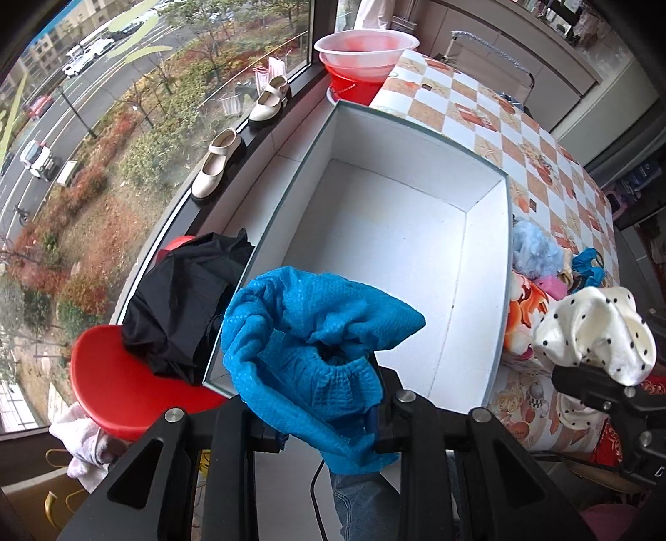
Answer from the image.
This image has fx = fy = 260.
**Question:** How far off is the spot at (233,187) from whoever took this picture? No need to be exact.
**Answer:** It's about 30 in away.

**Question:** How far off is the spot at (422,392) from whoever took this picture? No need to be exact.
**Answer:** It's about 10 in away.

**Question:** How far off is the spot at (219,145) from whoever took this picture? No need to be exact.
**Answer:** It's about 25 in away.

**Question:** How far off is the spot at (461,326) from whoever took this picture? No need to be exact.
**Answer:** It's about 9 in away.

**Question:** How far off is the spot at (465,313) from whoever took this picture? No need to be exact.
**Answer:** It's about 9 in away.

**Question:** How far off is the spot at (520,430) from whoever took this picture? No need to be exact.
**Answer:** It's about 9 in away.

